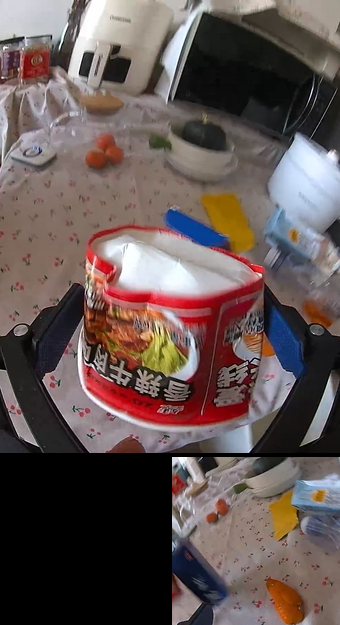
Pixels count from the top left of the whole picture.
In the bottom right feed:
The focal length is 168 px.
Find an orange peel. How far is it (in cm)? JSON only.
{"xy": [286, 602], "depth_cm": 20.7}
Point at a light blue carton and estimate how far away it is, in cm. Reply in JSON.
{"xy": [325, 498], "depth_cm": 23.8}
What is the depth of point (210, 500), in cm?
58.7
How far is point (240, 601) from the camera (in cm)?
26.4
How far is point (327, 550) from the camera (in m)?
0.253
